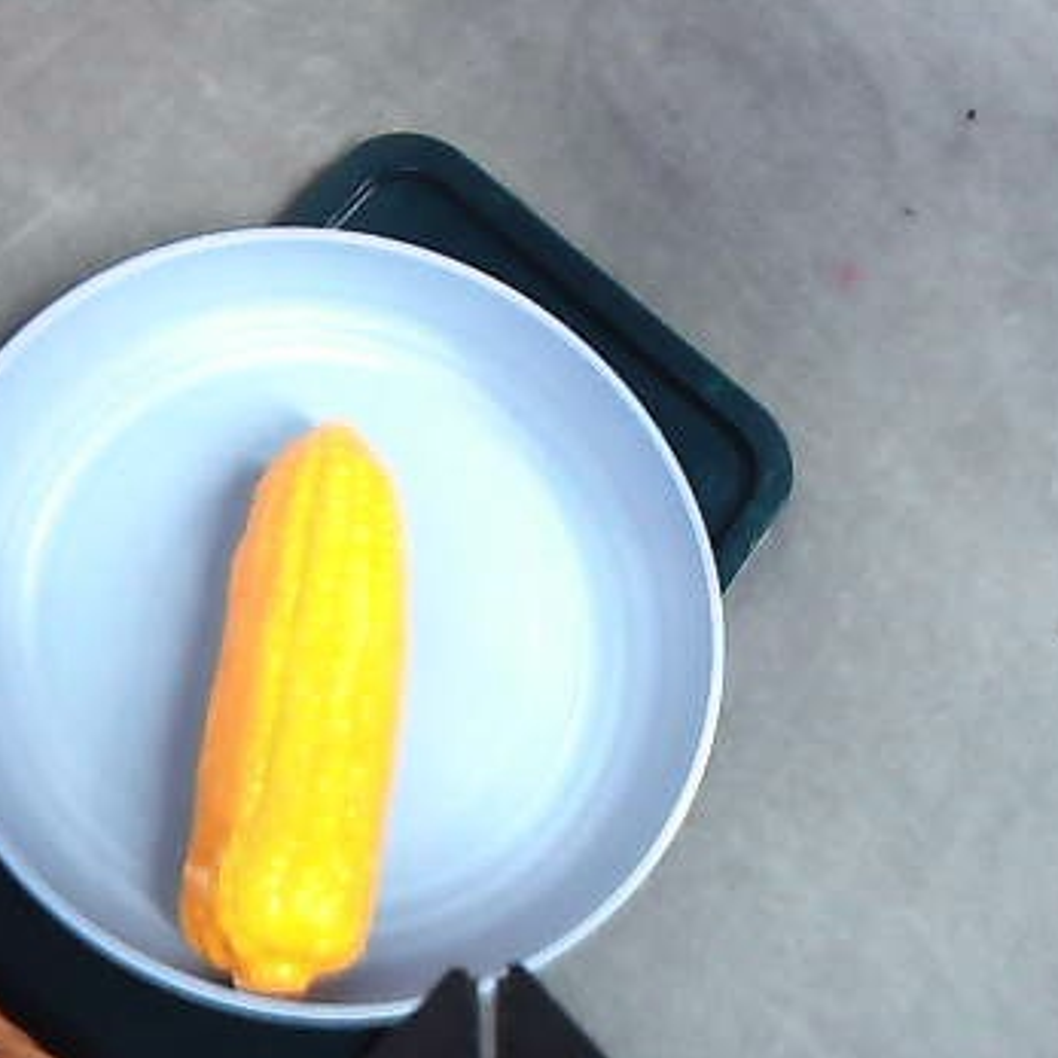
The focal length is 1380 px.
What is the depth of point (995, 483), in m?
0.452
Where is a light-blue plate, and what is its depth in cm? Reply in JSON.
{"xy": [96, 464], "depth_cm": 36.3}
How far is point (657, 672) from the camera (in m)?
0.377
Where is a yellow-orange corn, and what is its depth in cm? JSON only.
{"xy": [300, 739], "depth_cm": 31.1}
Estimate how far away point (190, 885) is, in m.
0.308
